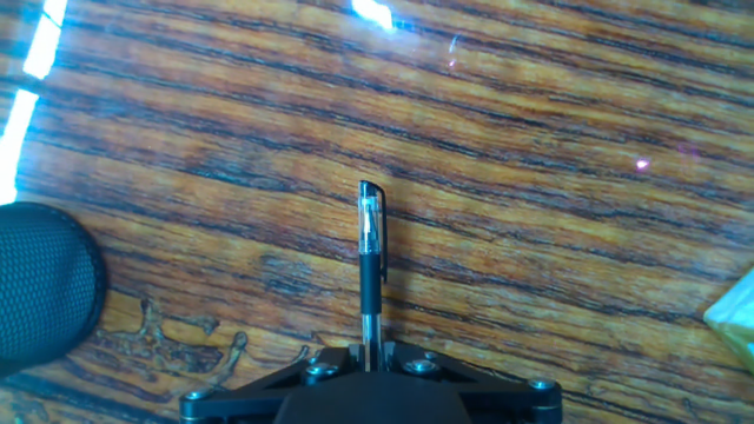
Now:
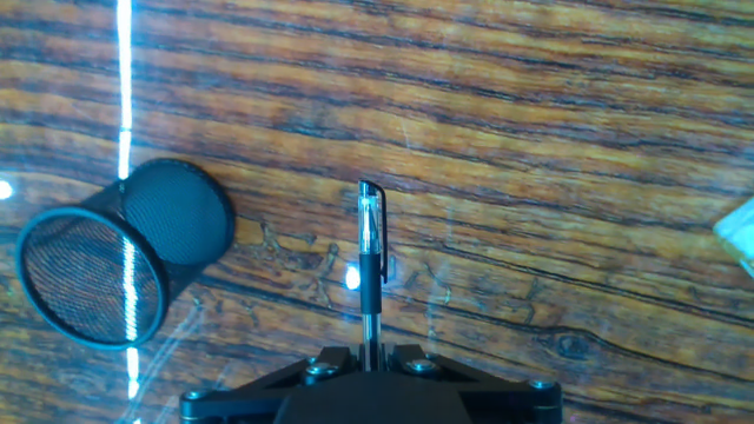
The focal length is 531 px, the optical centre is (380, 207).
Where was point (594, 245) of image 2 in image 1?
[572, 340]
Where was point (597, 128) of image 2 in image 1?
[569, 194]
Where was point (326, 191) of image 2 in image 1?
[243, 257]
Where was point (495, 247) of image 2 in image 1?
[454, 341]
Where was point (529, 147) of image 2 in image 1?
[495, 212]
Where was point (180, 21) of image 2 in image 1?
[94, 38]
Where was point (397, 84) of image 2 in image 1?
[348, 129]
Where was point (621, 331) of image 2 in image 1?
out of view
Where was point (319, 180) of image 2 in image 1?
[235, 242]
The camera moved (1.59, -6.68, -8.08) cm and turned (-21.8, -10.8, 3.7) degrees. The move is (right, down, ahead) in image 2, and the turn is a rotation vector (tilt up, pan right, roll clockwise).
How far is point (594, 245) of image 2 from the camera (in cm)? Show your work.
Same point in image 1: (572, 340)
Lens distortion: small
With the camera's turn undone = (572, 340) rotated by (21.8, 10.8, -3.7) degrees = (693, 120)
Parallax in y = 120 - 245 = -125 px
Pixels from centre = 120 - 207 = -87 px
Depth = (focal length * move down - pixels from centre * move ahead) / parallax = (531 * (-6.68) - (-87) * (-8.08)) / (-125) = (-3547.08 - 702.96) / (-125) = -4250.04 / (-125) = 34.0 cm
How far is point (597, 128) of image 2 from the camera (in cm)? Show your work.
Same point in image 1: (569, 194)
Lens distortion: small
With the camera's turn undone = (569, 194) rotated by (21.8, 10.8, -3.7) degrees = (710, -53)
Parallax in y = -53 - 128 = -181 px
Pixels from centre = -53 - 207 = -260 px
Depth = (focal length * move down - pixels from centre * move ahead) / parallax = (531 * (-6.68) - (-260) * (-8.08)) / (-181) = (-3547.08 - 2100.8) / (-181) = -5647.88 / (-181) = 31.2 cm
